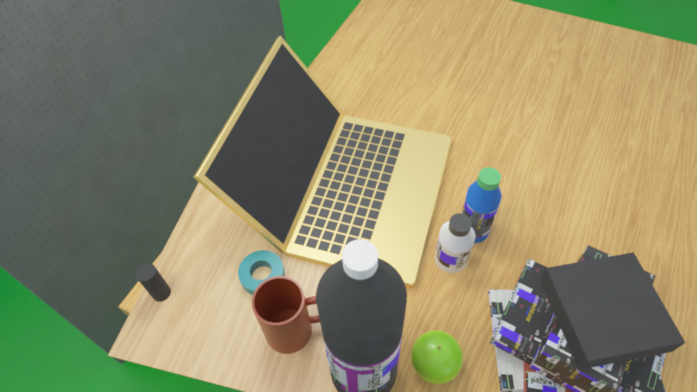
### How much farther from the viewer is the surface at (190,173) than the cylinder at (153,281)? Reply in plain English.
Roughly 0.671 metres.

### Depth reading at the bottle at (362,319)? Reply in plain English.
Its depth is about 0.461 metres.

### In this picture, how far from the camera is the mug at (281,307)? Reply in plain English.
Somewhere near 0.725 metres.

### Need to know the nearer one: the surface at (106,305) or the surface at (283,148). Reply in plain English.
The surface at (283,148), I think.

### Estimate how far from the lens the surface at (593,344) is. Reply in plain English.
0.558 metres, roughly.

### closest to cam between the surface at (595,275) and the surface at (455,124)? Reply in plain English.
Closer: the surface at (595,275)

